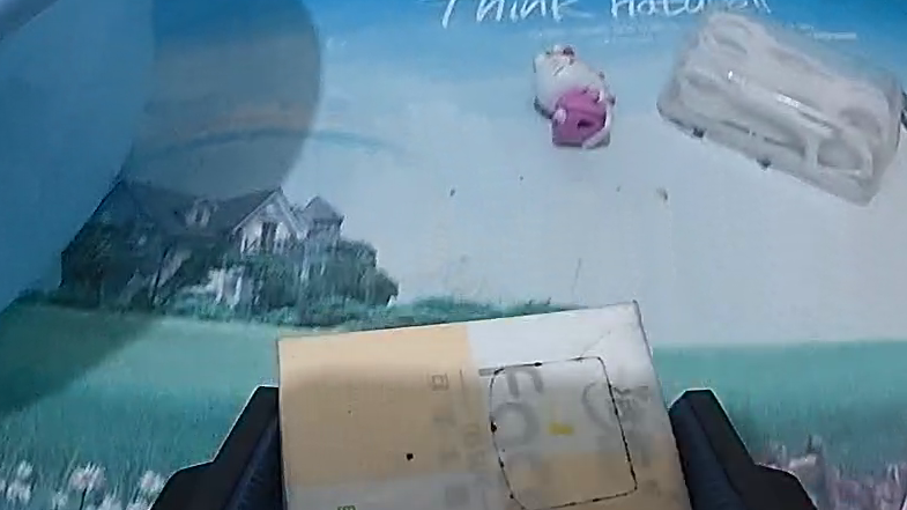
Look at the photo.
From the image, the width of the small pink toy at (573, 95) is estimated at 2.4 cm.
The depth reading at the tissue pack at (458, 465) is 10.1 cm.
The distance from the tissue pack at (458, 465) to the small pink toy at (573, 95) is 13.5 cm.
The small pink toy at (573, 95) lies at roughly 21.0 cm from the camera.
